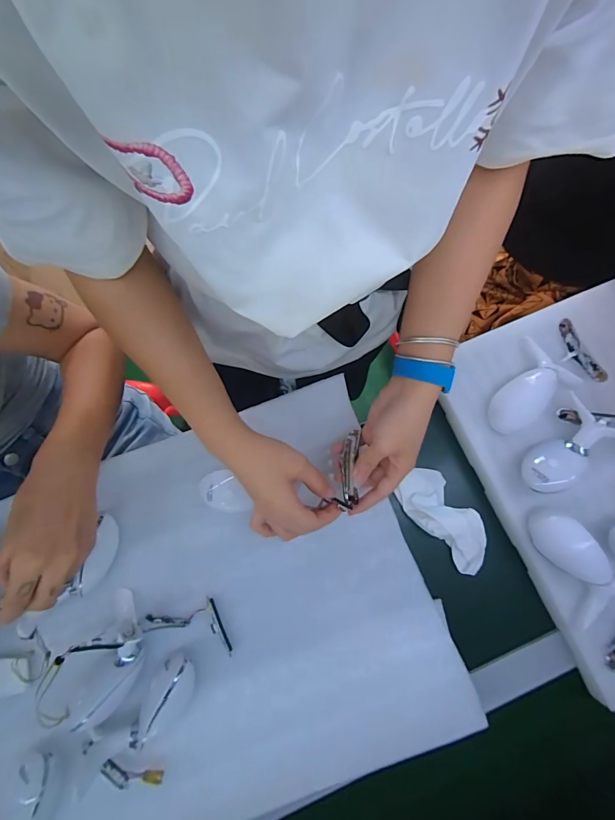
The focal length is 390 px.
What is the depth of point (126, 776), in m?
0.359
